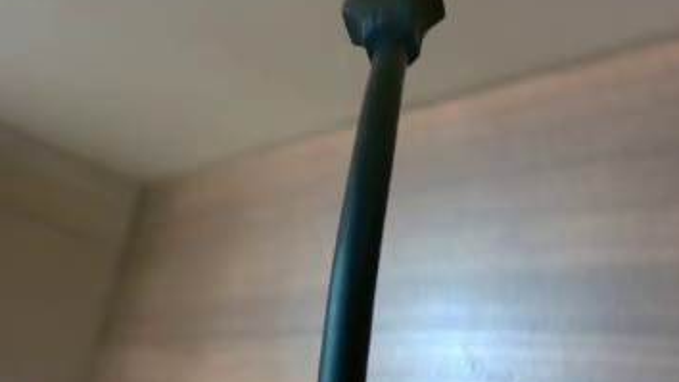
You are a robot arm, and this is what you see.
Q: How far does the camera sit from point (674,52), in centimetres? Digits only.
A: 48.2
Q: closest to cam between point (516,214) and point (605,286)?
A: point (605,286)
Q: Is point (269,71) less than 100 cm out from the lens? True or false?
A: true
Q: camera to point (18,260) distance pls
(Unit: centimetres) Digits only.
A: 91.5
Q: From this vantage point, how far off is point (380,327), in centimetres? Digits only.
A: 58.3
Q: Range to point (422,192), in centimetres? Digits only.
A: 61.1
